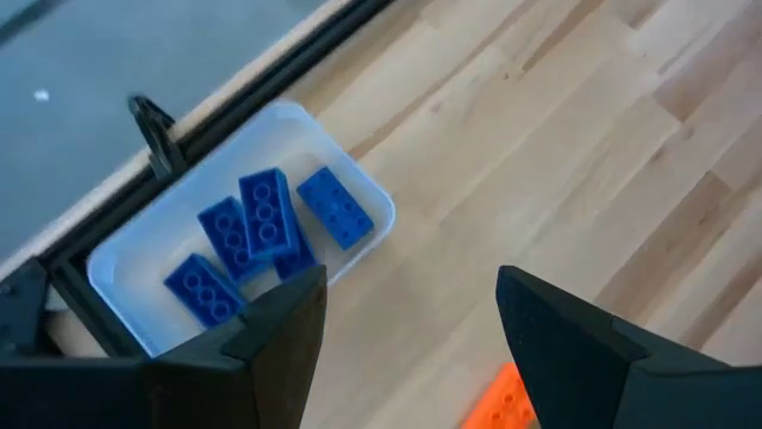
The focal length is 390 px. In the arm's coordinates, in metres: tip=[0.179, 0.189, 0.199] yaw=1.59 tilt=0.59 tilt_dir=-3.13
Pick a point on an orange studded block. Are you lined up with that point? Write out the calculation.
Orange studded block: at (504, 411)
Where the gripper would land: (397, 302)
Offset right in the picture ~ 0.083 m
Offset up in the picture ~ -0.085 m
Picture right, in the arm's axes = (cos(yaw), sin(yaw)) = (cos(1.59), sin(1.59)) = (-0.019, 1.000)
Picture up, in the arm's axes = (-sin(yaw), cos(yaw)) = (-1.000, -0.019)
Move = offset right * picture right + offset up * picture up = 0.083 * (-0.019, 1.000) + (-0.085) * (-1.000, -0.019) = (0.083, 0.085) m
Target = tip + move = (0.179, 0.189) + (0.083, 0.085) = (0.262, 0.274) m
Distance to move = sqrt(0.083**2 + 0.085**2) = 0.119 m
Lined up (within 0.02 m)? 0.119 >= 0.02, so no
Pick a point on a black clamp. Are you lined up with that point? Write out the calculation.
Black clamp: at (155, 120)
Where the gripper would land: (397, 302)
Offset right in the picture ~ -0.201 m
Offset up in the picture ~ 0.148 m
Picture right, in the arm's axes = (cos(yaw), sin(yaw)) = (cos(1.59), sin(1.59)) = (-0.019, 1.000)
Picture up, in the arm's axes = (-sin(yaw), cos(yaw)) = (-1.000, -0.019)
Move = offset right * picture right + offset up * picture up = -0.201 * (-0.019, 1.000) + 0.148 * (-1.000, -0.019) = (-0.144, -0.204) m
Target = tip + move = (0.179, 0.189) + (-0.144, -0.204) = (0.035, -0.015) m
Distance to move = sqrt((-0.144)**2 + (-0.204)**2) = 0.250 m
Lined up (within 0.02 m)? 0.250 >= 0.02, so no
